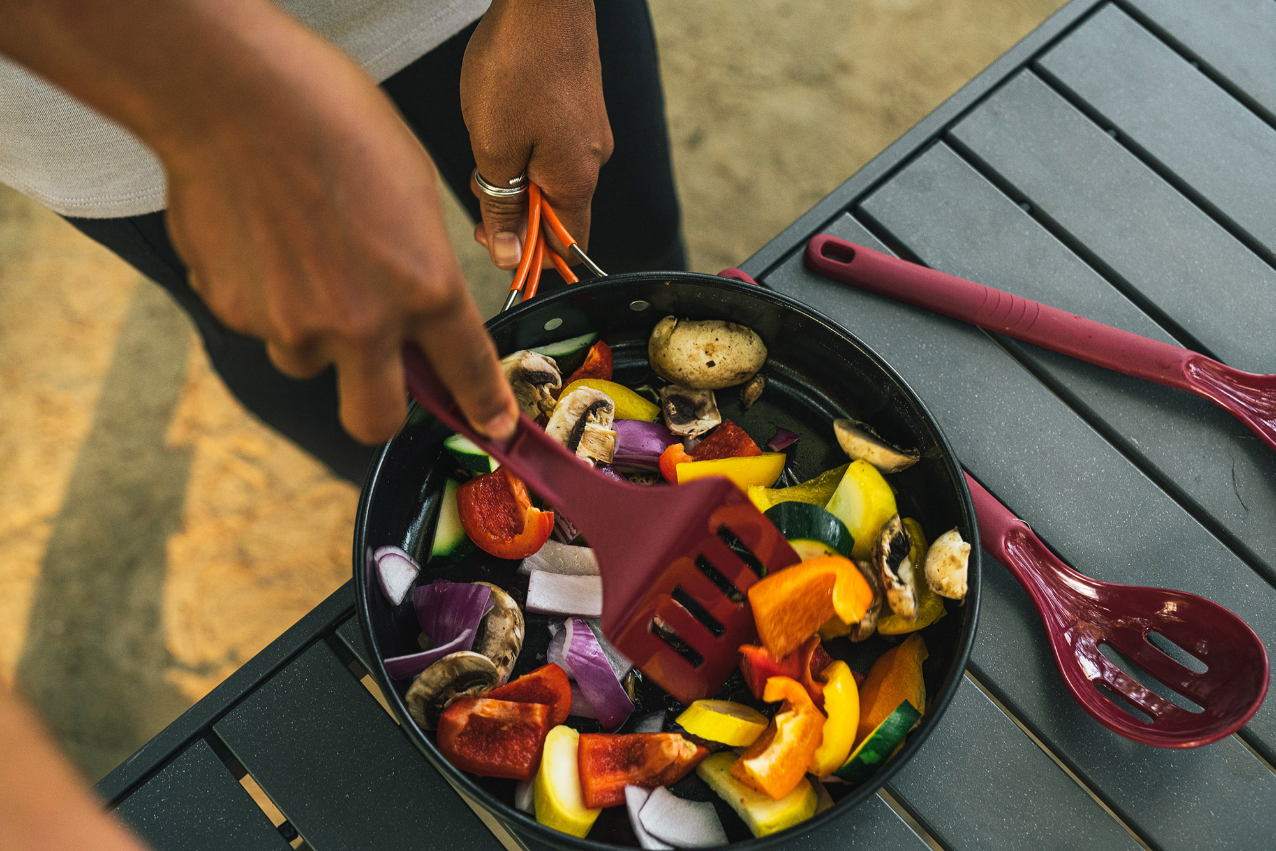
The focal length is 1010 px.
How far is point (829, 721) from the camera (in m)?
0.415
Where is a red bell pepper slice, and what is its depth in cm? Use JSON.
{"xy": [631, 763], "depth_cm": 41.8}
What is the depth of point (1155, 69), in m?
0.607
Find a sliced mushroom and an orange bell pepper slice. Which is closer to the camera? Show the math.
Sliced mushroom: at (704, 352), depth ≈ 47.9 cm
Orange bell pepper slice: at (806, 601), depth ≈ 41.5 cm
Depths: 41.5 < 47.9
Closer: orange bell pepper slice
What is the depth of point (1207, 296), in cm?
55.6
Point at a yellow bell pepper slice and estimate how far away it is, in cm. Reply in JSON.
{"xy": [837, 719], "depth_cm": 41.6}
